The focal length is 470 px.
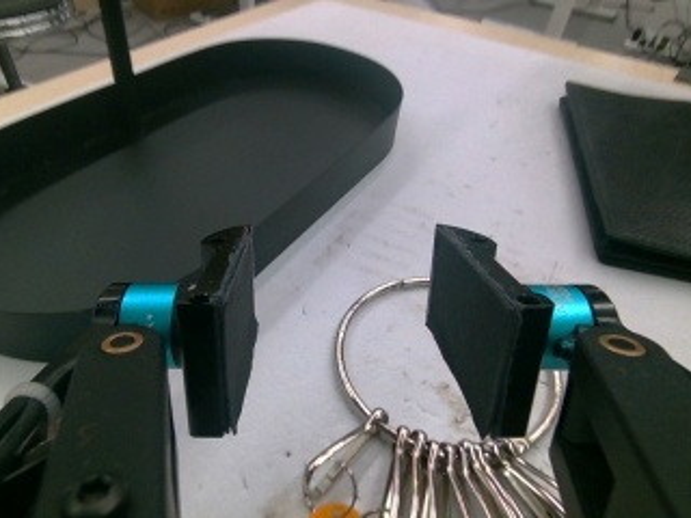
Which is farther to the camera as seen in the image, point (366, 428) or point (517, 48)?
point (517, 48)

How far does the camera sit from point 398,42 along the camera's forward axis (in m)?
0.457

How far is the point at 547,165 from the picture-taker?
0.312 m

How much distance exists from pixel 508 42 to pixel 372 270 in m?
0.410

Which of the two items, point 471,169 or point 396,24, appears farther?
point 396,24

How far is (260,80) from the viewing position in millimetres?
362

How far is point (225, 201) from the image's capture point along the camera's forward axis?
0.817 feet

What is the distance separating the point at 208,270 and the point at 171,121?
25.8cm

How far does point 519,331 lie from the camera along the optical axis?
0.074 metres

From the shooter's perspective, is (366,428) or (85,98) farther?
(85,98)

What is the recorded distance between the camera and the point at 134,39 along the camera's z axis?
2011 mm

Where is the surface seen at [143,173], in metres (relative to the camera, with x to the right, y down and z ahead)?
(-0.117, -0.049, 0.259)

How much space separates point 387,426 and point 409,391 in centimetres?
1.9

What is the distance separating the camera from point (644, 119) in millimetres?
336

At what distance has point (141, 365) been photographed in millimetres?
63

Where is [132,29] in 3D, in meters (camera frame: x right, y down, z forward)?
(-0.998, -1.082, 2.092)

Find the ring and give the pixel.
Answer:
(359,314)

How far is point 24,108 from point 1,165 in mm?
140
